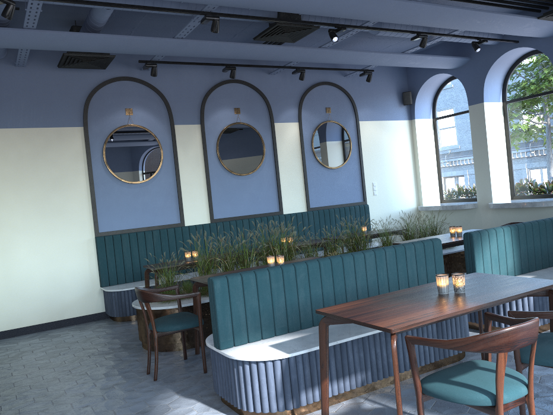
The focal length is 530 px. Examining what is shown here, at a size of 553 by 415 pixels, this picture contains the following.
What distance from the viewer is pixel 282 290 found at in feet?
12.7

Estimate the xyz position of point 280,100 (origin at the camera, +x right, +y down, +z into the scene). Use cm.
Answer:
(8, -181, 884)

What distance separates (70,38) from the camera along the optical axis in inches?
230

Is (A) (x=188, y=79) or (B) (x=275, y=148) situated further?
(B) (x=275, y=148)

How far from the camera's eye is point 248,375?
3442 mm

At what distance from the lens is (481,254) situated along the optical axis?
16.1 feet

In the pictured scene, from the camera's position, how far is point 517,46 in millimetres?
8109

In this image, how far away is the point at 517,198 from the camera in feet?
29.2

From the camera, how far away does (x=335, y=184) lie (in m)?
9.34

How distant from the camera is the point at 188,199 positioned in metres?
8.01

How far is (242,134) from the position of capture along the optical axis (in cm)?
846

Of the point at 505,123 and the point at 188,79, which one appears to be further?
the point at 505,123

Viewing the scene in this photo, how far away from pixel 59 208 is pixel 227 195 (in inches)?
97.4

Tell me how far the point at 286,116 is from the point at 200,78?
5.22 ft

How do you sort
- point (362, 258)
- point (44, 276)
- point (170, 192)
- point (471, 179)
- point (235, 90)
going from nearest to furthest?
point (362, 258) < point (44, 276) < point (170, 192) < point (235, 90) < point (471, 179)

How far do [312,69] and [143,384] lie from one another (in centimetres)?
637

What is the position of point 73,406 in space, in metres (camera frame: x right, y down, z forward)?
(-1.57, 1.54, 4.11)

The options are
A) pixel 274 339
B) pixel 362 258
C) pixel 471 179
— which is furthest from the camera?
pixel 471 179

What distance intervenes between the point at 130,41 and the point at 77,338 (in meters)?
3.58

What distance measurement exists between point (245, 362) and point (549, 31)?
6.59 metres

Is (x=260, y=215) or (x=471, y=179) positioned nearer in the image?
(x=260, y=215)

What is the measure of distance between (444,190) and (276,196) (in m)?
3.68

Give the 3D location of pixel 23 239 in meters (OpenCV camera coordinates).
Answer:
(-3.30, 0.42, 6.91)
